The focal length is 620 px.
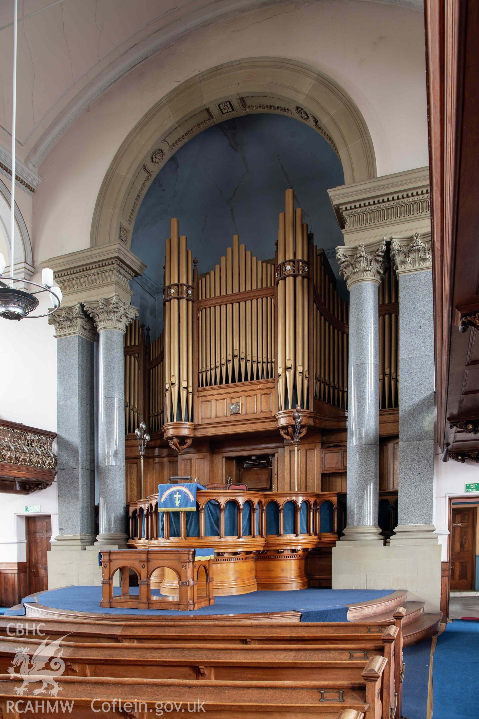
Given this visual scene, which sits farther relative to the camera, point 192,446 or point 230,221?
point 230,221

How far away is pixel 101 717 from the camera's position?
2627 millimetres

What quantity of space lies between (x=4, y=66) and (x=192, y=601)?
884 centimetres

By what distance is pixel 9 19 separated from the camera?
9500 millimetres

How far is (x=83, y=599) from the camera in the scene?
7.00 meters

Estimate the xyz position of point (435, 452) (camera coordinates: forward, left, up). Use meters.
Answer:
(7.82, -2.47, -1.18)

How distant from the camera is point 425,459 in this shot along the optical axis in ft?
25.1

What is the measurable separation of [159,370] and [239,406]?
1.97 meters

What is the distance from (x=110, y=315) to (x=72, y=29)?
4.68 m

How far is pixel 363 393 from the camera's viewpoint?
8023 millimetres

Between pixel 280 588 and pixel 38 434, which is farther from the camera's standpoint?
pixel 38 434

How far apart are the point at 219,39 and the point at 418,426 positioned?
6992 mm

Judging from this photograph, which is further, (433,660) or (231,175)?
(231,175)

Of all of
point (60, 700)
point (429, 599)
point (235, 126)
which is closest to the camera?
point (60, 700)

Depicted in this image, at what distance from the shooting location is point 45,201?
11094mm

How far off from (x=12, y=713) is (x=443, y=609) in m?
6.25

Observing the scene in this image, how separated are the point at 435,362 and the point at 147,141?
6.60m

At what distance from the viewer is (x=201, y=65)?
33.4 ft

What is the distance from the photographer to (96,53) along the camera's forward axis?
10445 mm

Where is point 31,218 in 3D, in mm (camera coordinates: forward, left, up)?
(11125, 3724, 2535)

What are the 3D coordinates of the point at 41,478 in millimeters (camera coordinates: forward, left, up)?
(9570, 3057, -1835)

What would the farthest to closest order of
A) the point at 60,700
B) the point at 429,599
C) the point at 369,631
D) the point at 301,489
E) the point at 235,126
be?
the point at 235,126, the point at 301,489, the point at 429,599, the point at 369,631, the point at 60,700

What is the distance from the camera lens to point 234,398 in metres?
9.73
